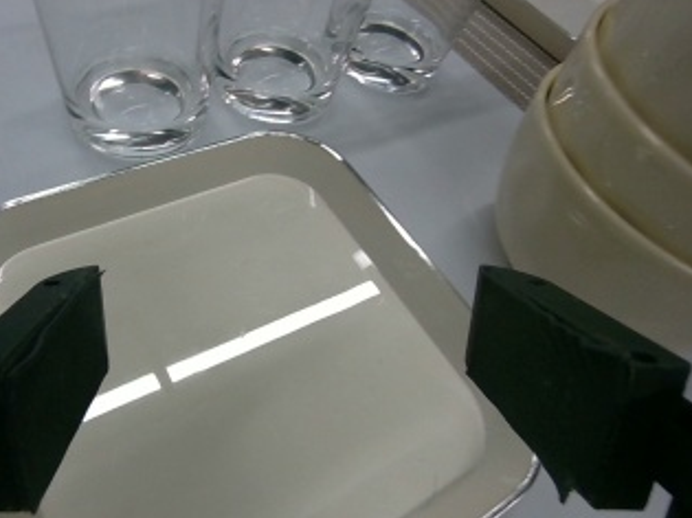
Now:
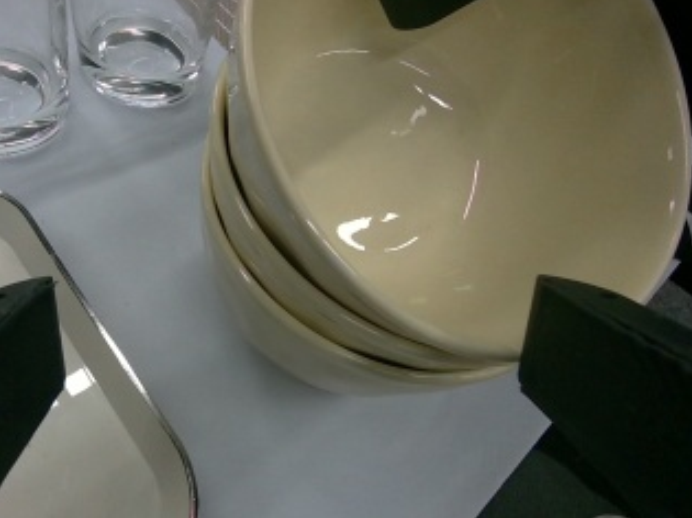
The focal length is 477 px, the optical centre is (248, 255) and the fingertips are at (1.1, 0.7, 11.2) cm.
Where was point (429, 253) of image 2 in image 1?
out of view
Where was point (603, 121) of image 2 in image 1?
out of view
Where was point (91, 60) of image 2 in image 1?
[352, 45]
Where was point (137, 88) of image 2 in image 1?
[375, 74]
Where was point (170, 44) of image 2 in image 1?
[410, 40]
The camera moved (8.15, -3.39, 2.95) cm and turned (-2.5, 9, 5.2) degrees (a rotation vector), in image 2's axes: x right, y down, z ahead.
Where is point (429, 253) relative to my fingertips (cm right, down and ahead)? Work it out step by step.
Same point in image 1: out of view, so can't triangulate
Depth ≈ 15.8 cm
Right of the camera = (x − centre x) × depth / focal length = (429 − 248) × 15.8 / 477 = 6.0 cm
Down from the camera = (y − centre y) × depth / focal length = (253 − 255) × 15.8 / 477 = -0.1 cm
Offset = (right, down, depth) − fingertips = (6.0, -0.1, 15.8) − (1.1, 0.7, 11.2) = (4.9, -0.8, 4.6) cm
Is that point where the fingertips would close? no
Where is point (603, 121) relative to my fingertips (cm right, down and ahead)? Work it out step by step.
Same point in image 1: out of view, so can't triangulate
Depth ≈ 14.3 cm
Right of the camera ≈ 10.8 cm
Down from the camera ≈ -4.1 cm
Offset = (right, down, depth) − fingertips = (10.8, -4.1, 14.3) − (1.1, 0.7, 11.2) = (9.7, -4.8, 3.1) cm
Is that point where the fingertips would close? no
